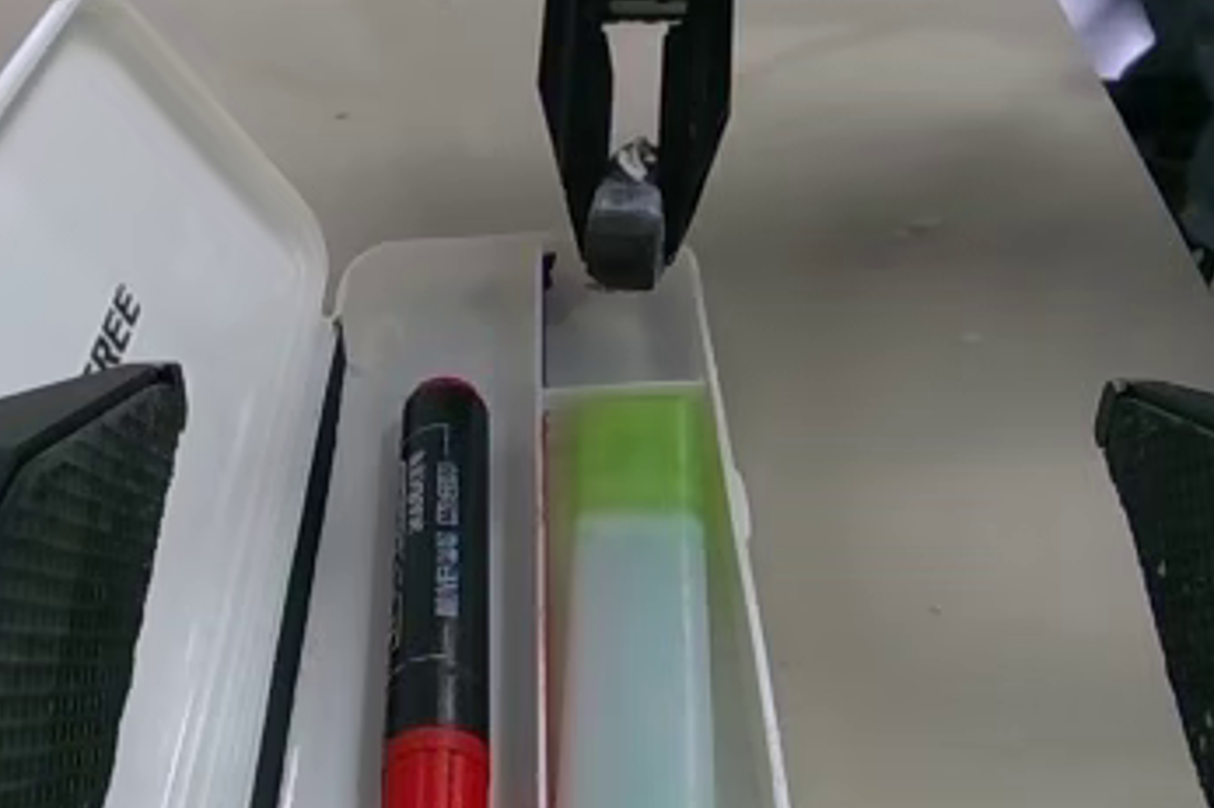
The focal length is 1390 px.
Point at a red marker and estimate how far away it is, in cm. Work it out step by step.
Location: (432, 659)
Edge pixels: (391, 668), (489, 671)
Size in the image = √((489 − 391)² + (671 − 668)²) = 98 px
Physical size ≈ 1.7 cm
Distance from the camera = focal length × physical size ÷ size in the image = 1390 × 1.7 ÷ 98 = 24.1 cm
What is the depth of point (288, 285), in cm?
34.1
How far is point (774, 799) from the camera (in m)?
0.216
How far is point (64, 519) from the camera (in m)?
0.081
